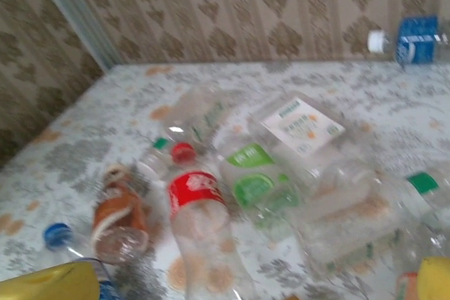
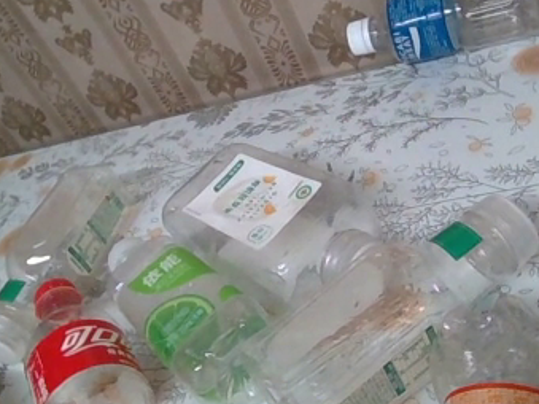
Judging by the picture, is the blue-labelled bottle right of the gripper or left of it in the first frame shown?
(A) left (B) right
B
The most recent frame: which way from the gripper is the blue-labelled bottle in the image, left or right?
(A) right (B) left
A
